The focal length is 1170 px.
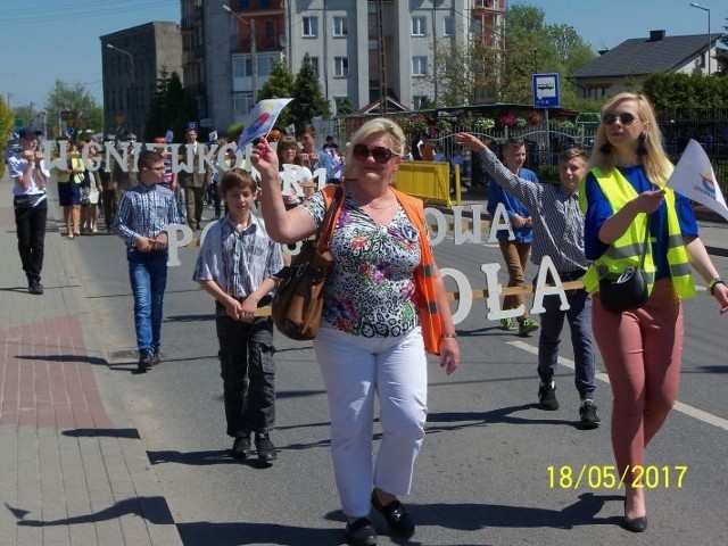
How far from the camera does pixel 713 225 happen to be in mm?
22609

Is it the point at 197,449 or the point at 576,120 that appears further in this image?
the point at 576,120

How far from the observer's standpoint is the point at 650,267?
16.3ft

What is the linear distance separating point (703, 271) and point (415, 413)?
1422 mm

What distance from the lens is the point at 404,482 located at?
5031 millimetres

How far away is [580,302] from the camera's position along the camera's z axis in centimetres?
734

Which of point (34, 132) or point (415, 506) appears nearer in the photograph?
point (415, 506)

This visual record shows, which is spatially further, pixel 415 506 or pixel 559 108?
pixel 559 108

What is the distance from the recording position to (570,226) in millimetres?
7617

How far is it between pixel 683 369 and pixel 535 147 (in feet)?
81.2

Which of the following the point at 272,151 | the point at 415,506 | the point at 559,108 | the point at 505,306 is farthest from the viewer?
the point at 559,108

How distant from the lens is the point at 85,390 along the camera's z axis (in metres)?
8.23

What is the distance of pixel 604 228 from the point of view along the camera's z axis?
4.85 metres

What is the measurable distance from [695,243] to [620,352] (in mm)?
586

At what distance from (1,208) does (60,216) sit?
396 centimetres

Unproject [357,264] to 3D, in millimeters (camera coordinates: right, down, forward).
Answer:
(-25, -35, 4777)

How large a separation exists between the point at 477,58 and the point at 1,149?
2387 cm

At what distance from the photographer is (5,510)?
5.29 metres

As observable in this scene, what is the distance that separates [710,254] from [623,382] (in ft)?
46.8

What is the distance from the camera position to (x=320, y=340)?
4898mm

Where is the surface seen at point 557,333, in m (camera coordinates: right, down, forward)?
(1.25, 0.39, 7.56)

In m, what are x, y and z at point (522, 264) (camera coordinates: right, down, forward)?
(1.50, -0.08, 11.05)

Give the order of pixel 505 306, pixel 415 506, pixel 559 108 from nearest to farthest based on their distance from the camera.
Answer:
pixel 415 506 → pixel 505 306 → pixel 559 108
